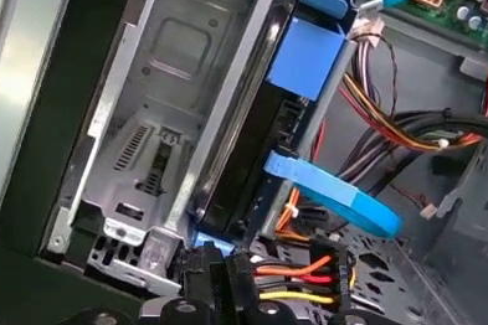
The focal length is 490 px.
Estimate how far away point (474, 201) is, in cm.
28.7
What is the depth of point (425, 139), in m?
0.294
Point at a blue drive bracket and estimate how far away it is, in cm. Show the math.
Pixel: (324, 189)
Edge pixels: (268, 156), (398, 230)
Size in the image = √((398 − 268)² + (230 − 156)²) = 150 px
True size ≈ 5.9 cm
Depth = focal length × true size ÷ size in the image = 490 × 5.9 ÷ 150 = 19.3 cm
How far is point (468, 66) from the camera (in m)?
0.318
